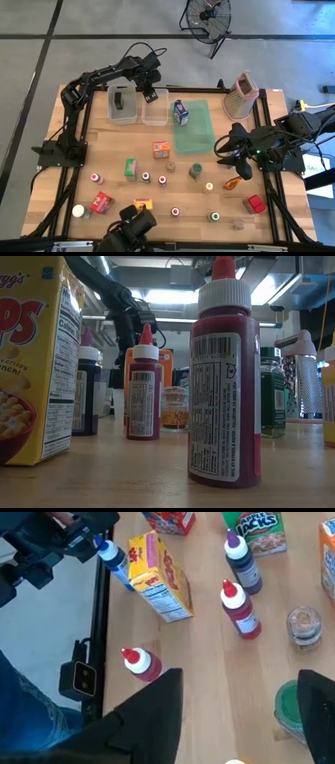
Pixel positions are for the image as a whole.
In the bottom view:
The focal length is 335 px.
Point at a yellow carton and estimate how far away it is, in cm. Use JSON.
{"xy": [160, 575], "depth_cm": 41.0}
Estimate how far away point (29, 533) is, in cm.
33.5
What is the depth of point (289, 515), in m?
0.534
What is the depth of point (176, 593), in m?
0.449
